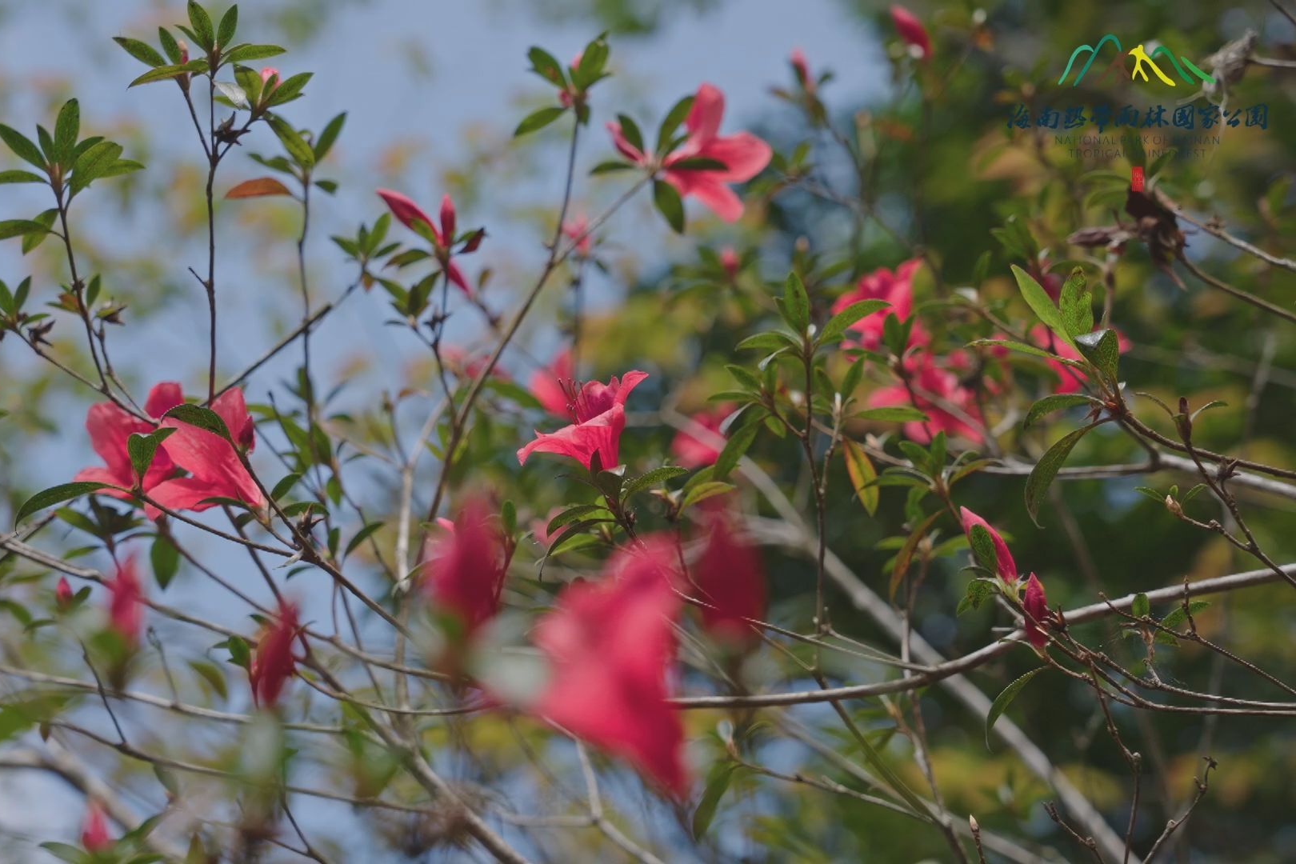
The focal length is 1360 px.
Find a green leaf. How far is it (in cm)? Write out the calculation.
Location: (1049, 470)
Opposite edges: (1025, 508), (1095, 422)
Size in the image = √((1095 - 1025)² + (508 - 422)²) = 111 px
Physical size ≈ 3.5 cm
Distance from the camera = focal length · physical size / size in the image = 1360 · 3.5 / 111 = 42.9 cm
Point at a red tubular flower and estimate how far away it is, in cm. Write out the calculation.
Location: (619, 663)
Opposite edges: (616, 555), (631, 762)
Size in the image = √((631 - 616)² + (762 - 555)²) = 208 px
Physical size ≈ 3.8 cm
Distance from the camera = focal length · physical size / size in the image = 1360 · 3.8 / 208 = 24.8 cm
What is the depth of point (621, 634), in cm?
25.3
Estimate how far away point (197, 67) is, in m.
0.47
